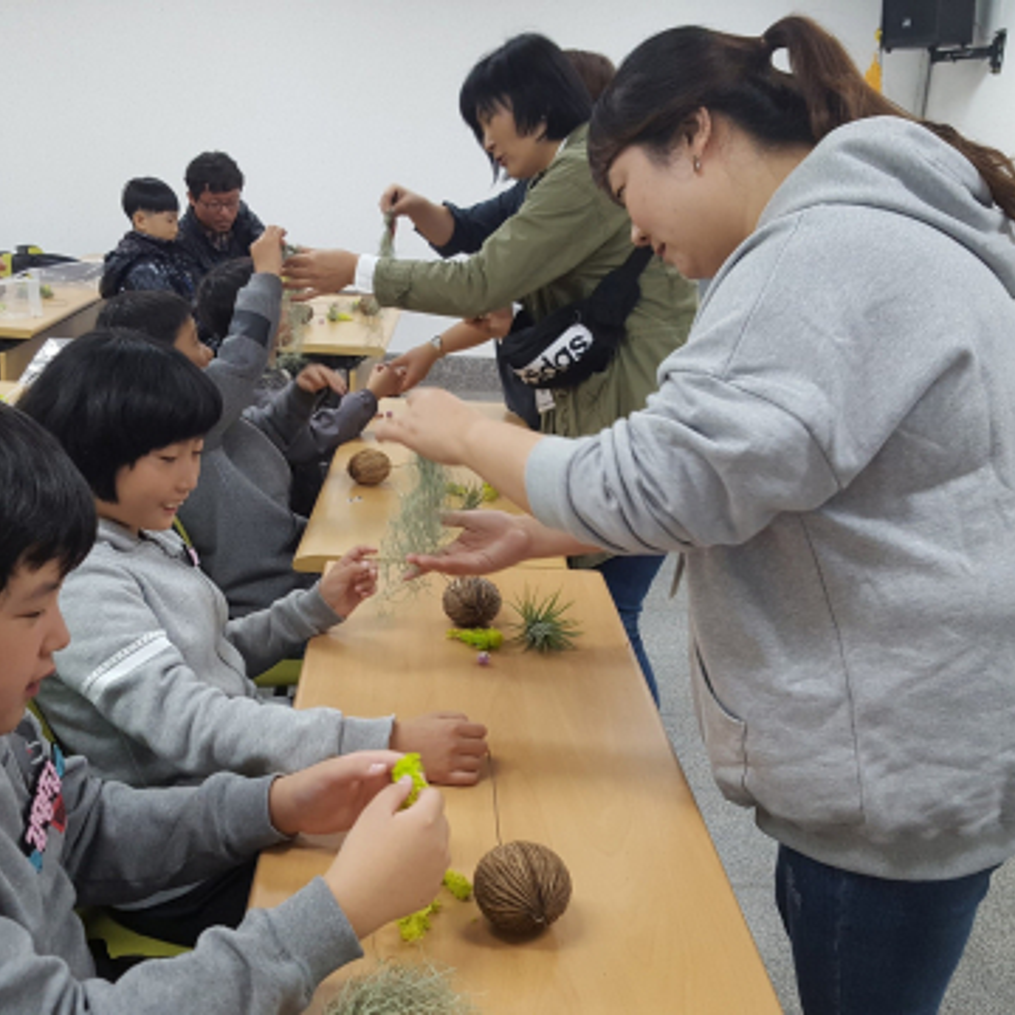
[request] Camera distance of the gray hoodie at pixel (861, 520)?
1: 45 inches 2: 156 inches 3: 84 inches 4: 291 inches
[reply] 1
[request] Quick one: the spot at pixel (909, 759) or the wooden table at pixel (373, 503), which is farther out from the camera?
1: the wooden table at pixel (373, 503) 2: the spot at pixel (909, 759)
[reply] 1
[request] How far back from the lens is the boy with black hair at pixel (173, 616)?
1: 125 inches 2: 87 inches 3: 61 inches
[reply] 3
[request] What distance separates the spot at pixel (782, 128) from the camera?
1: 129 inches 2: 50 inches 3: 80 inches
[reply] 2
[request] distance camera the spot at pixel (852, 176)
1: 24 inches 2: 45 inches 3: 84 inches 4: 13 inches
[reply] 2
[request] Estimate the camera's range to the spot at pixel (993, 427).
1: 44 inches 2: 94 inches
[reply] 1
